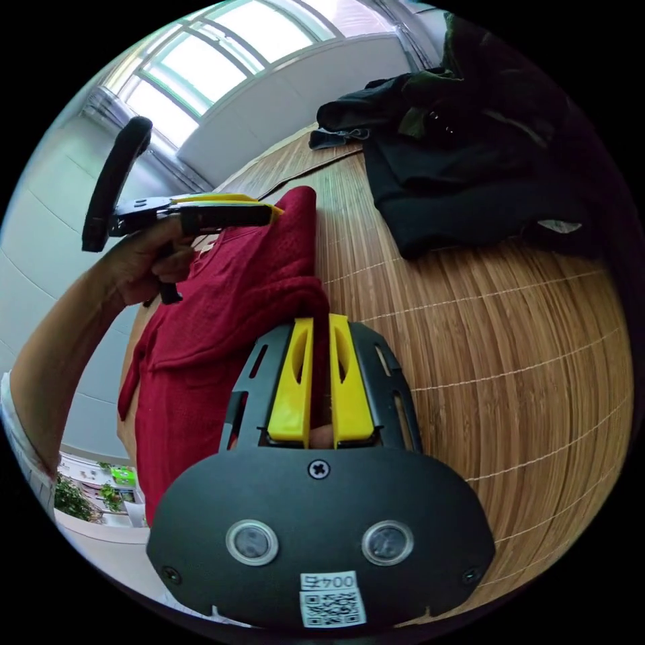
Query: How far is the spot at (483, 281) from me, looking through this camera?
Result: 12.4 cm
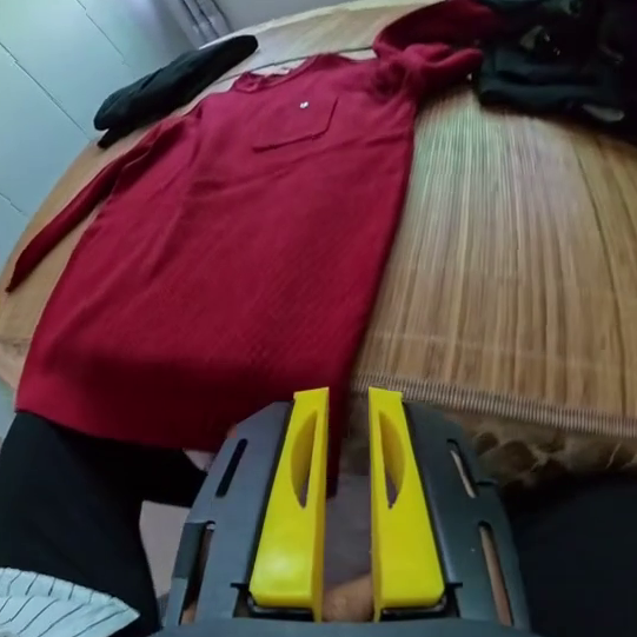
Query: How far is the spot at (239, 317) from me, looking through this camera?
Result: 31.4 cm
